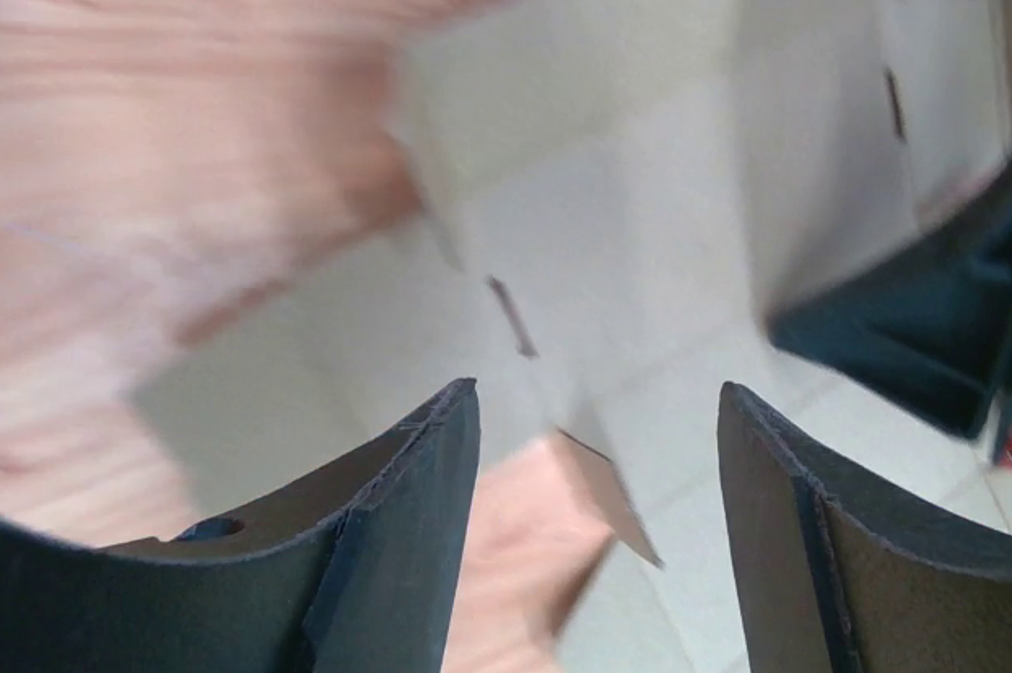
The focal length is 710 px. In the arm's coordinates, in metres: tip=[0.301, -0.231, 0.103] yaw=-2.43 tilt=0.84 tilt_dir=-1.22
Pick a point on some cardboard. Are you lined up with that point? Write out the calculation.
Cardboard: pixel (667, 161)
Where the gripper would land, going straight down: (493, 332)
Gap right in the picture: about 0.061 m
Gap up in the picture: about 0.058 m
Picture right, in the arm's axes = (cos(yaw), sin(yaw)) = (cos(-2.43), sin(-2.43)) = (-0.757, -0.653)
Picture up, in the arm's axes = (-sin(yaw), cos(yaw)) = (0.653, -0.757)
Move = gap right * picture right + gap up * picture up = 0.061 * (-0.757, -0.653) + 0.058 * (0.653, -0.757) = (-0.008, -0.084) m
New position = tip + move = (0.301, -0.231) + (-0.008, -0.084) = (0.293, -0.315) m
Distance to move = sqrt((-0.008)^2 + (-0.084)^2) = 0.084 m
Lined up (within 0.02 m)? 0.084 >= 0.02, so no
